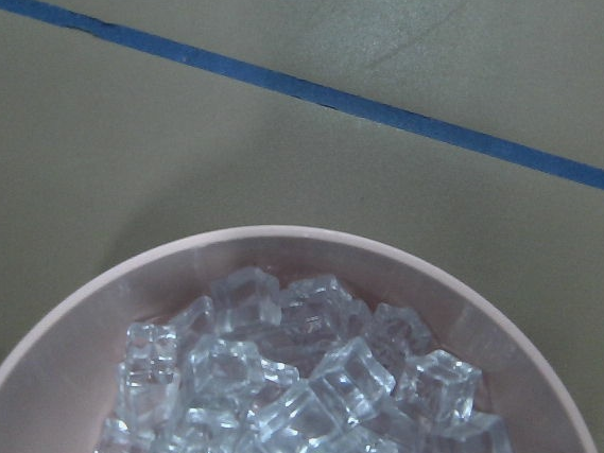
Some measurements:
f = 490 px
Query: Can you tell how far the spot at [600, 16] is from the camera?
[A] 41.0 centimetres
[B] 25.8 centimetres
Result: B
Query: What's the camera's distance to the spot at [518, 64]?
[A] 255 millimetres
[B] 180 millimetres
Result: A
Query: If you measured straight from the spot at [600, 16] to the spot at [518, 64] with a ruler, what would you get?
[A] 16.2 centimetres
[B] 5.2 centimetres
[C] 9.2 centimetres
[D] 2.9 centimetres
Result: B
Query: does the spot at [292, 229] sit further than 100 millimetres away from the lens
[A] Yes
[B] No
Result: A
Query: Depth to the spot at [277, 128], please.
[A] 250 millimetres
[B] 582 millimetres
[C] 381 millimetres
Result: A
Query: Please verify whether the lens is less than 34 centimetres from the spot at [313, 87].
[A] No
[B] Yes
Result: B
